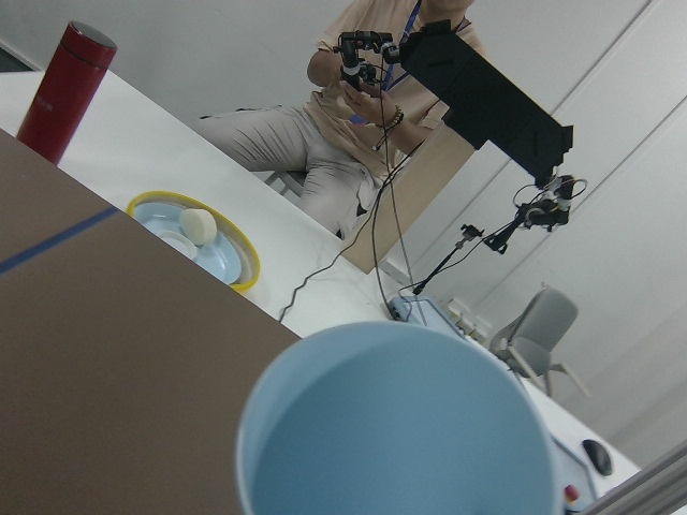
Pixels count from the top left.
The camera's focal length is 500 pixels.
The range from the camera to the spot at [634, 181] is 235.4 cm.
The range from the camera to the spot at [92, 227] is 54.8 cm.
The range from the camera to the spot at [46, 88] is 66.7 cm.
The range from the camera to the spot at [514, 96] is 106.9 cm.
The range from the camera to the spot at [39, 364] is 38.5 cm.
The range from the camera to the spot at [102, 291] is 48.6 cm.
